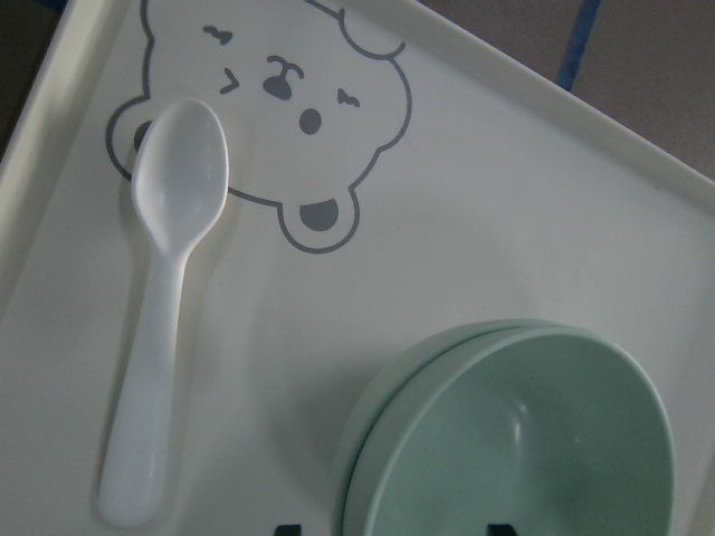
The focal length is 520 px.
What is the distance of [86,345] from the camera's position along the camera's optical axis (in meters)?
0.19

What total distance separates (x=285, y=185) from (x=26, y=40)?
10.2 cm

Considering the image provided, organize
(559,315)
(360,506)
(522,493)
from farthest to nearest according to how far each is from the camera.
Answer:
1. (559,315)
2. (522,493)
3. (360,506)

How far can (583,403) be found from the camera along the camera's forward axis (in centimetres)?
20.5

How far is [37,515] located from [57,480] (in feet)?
0.05

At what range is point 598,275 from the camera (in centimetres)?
26.2

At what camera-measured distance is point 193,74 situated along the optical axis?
19.7 centimetres

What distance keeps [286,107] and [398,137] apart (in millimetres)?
49

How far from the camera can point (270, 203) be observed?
20.9 cm

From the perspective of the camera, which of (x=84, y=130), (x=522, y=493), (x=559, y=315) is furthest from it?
(x=559, y=315)

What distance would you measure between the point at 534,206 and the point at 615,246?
0.173ft

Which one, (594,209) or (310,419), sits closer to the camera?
(310,419)

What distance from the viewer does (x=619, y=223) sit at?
265mm

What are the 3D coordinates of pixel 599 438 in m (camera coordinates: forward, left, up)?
(0.208, -0.097, -0.067)

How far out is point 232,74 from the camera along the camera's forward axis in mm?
202

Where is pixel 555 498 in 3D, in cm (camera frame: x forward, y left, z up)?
(21.7, -8.3, -9.5)

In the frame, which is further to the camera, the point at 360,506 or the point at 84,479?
the point at 84,479

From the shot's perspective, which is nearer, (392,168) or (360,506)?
(360,506)

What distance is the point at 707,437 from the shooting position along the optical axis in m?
0.29

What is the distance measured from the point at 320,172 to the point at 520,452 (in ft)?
0.47

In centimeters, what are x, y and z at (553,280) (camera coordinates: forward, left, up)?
(25.4, -9.6, -0.5)

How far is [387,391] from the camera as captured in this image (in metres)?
0.19

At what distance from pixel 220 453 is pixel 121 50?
6.21 inches
